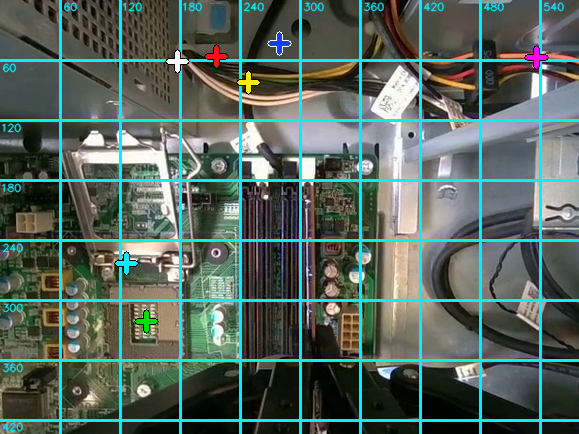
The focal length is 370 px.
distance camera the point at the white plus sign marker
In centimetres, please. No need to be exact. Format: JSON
{"answer_cm": 16}

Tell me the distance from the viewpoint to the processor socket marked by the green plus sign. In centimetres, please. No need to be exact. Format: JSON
{"answer_cm": 19}

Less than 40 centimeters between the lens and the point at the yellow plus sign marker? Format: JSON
{"answer": true}

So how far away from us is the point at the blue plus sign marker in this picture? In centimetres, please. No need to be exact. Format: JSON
{"answer_cm": 19}

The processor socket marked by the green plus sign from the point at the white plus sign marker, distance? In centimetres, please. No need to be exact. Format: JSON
{"answer_cm": 13}

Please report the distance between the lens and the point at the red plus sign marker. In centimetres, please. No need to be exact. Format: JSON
{"answer_cm": 19}

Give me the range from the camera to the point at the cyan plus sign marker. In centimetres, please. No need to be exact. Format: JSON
{"answer_cm": 19}

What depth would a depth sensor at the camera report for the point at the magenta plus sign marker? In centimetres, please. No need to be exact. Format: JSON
{"answer_cm": 16}

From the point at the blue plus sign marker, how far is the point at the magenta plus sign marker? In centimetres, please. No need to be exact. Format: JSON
{"answer_cm": 12}

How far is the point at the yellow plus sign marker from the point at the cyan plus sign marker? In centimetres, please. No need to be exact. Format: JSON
{"answer_cm": 11}

